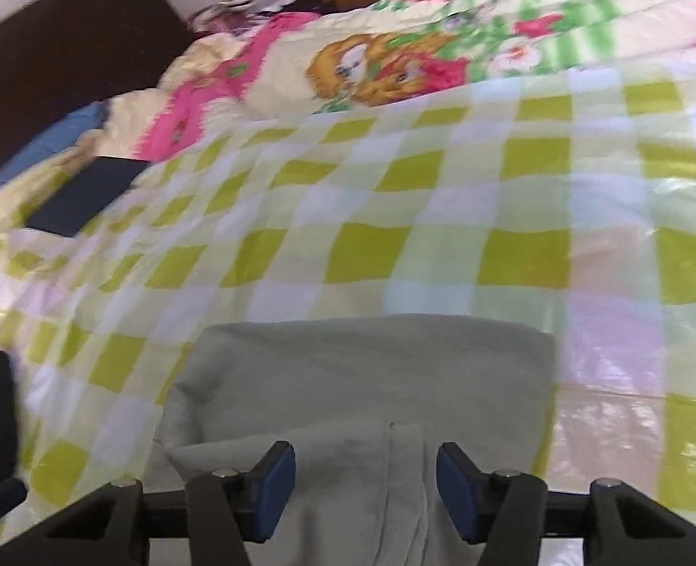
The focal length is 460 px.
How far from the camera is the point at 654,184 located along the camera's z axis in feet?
0.867

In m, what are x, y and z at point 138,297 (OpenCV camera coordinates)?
(-0.208, 0.010, 0.428)

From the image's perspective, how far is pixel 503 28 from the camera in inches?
24.15

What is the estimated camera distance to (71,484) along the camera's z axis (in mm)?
296

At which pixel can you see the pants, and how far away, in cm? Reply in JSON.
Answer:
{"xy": [370, 373], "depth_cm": 22.3}

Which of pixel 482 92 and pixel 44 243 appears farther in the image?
pixel 44 243

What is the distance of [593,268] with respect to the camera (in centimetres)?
24.2

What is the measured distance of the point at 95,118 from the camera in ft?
2.837

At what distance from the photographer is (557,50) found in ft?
1.464

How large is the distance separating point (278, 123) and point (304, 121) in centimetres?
4.0

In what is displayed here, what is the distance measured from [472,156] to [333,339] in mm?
221

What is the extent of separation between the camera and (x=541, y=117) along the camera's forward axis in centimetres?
38.2

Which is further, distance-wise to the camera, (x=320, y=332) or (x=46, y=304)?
(x=46, y=304)

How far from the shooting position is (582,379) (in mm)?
199

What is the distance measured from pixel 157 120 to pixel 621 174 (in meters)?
0.875

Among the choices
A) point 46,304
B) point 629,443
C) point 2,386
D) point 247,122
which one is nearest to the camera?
point 629,443

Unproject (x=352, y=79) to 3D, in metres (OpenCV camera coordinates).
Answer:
(0.006, -0.310, 0.659)

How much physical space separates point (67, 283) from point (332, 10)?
142.8 centimetres
